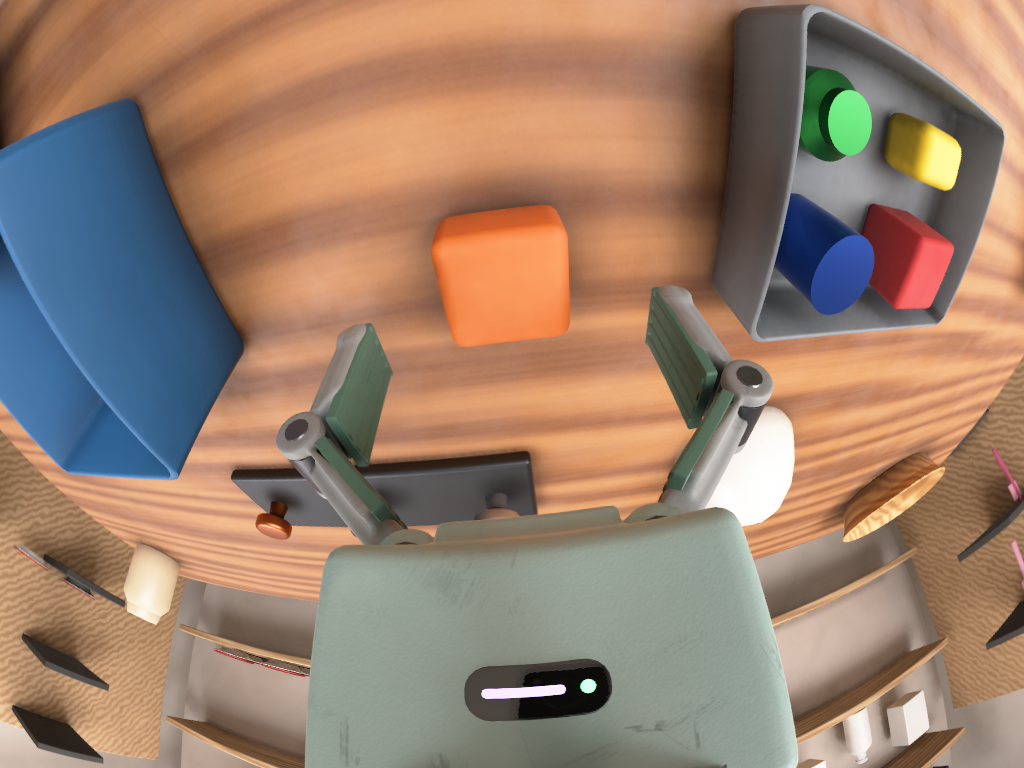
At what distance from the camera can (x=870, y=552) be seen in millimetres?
1336

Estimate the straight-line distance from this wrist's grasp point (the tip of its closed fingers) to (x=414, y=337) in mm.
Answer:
77

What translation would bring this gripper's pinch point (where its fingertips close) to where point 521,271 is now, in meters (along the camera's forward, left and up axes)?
(0.000, -0.003, 0.021)

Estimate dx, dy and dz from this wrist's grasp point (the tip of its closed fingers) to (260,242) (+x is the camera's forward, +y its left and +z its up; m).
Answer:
(0.011, 0.118, 0.046)

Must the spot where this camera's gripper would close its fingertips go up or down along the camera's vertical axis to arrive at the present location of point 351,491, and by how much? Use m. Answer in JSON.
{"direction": "down", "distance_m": 0.044}

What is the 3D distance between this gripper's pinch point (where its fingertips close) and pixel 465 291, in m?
0.024

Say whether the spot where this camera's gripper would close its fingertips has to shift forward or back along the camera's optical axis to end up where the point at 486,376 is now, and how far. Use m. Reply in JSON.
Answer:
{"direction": "forward", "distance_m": 0.080}

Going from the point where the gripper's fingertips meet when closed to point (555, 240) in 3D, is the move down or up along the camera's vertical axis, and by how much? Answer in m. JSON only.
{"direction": "up", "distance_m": 0.030}

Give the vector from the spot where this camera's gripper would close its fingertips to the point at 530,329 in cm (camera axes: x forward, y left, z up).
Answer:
(1.9, -0.7, 0.2)

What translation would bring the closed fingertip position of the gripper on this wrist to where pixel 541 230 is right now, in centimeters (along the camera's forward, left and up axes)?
(-0.8, -0.9, 3.3)

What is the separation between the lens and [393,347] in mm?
196

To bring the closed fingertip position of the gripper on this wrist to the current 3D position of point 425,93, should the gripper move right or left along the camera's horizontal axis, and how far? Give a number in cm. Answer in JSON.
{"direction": "left", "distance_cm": 3.2}

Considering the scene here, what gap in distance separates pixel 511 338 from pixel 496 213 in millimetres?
51

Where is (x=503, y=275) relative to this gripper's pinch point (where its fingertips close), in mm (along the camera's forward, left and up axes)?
(1, 4, 20)

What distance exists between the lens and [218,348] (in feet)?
0.522

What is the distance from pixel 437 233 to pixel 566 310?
58 mm

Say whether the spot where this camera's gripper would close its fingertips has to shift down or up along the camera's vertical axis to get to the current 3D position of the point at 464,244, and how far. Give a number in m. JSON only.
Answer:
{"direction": "up", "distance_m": 0.029}

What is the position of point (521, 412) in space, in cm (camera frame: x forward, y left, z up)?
(23.8, -0.6, -1.7)

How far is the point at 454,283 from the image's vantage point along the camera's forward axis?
0.137m

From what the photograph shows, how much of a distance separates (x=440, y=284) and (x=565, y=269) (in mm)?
46
